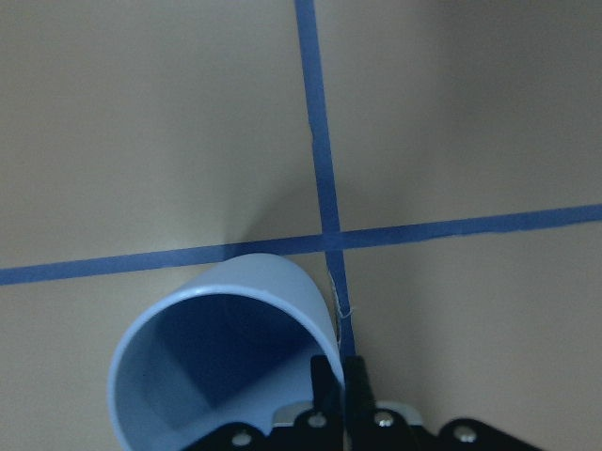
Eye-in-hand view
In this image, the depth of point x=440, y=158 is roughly 9.1in.
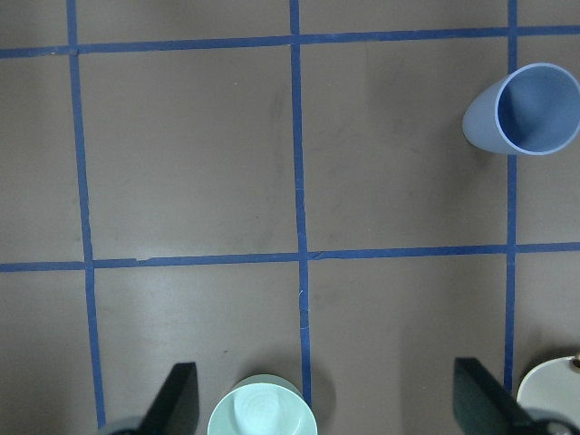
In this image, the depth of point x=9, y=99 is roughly 18.3in.
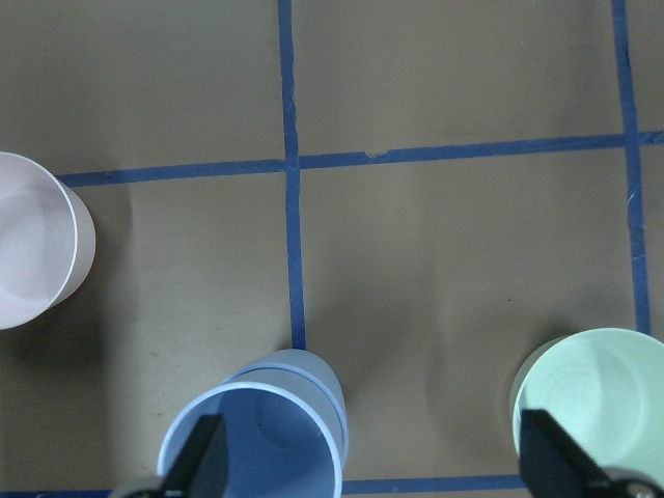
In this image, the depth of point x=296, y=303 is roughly 14.0in.
